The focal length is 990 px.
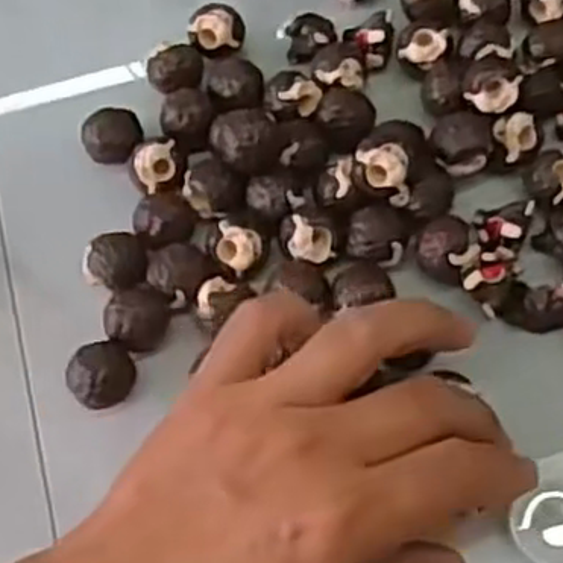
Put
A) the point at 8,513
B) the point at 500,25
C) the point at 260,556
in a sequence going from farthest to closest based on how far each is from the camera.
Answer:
the point at 500,25, the point at 8,513, the point at 260,556

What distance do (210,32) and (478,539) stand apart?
9.55 inches

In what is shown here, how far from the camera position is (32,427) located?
15.64 inches

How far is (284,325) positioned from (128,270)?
0.314 feet

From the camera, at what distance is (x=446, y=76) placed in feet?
1.380

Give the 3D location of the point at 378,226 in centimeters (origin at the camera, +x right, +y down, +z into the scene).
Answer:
(3.9, -2.2, 39.6)

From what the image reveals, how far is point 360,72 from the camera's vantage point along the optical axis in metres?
0.431

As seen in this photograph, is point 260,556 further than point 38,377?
No

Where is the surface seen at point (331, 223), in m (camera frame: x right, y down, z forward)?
(0.020, -0.023, 0.401)

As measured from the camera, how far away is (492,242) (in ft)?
1.310

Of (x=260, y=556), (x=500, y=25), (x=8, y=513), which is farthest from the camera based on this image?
(x=500, y=25)

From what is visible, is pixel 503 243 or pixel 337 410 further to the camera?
pixel 503 243

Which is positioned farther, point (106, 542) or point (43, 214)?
point (43, 214)

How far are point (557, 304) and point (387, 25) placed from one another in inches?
6.00

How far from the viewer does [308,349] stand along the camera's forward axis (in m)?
0.319

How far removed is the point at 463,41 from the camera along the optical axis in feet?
1.428

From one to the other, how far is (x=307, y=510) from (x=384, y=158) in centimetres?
15.3

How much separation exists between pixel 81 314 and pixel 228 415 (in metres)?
0.132

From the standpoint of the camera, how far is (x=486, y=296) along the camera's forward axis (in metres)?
0.386

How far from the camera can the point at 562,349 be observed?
1.279 feet

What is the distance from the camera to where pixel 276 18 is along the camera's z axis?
46.5cm

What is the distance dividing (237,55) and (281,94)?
0.040 m

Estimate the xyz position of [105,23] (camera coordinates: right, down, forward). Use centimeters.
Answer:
(-8.4, -12.3, 46.9)
